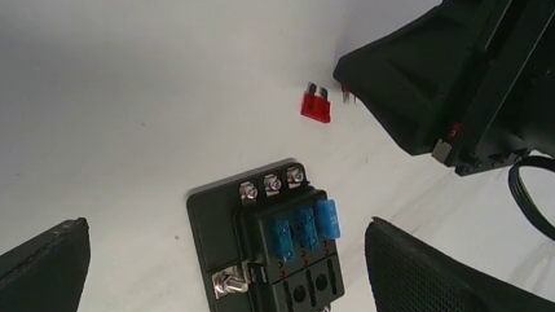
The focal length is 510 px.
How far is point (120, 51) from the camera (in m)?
0.21
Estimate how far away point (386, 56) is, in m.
0.25
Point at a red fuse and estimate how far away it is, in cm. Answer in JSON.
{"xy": [313, 104], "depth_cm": 27.2}
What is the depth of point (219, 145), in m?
0.24
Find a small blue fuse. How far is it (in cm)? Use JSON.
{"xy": [327, 218], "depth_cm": 24.2}
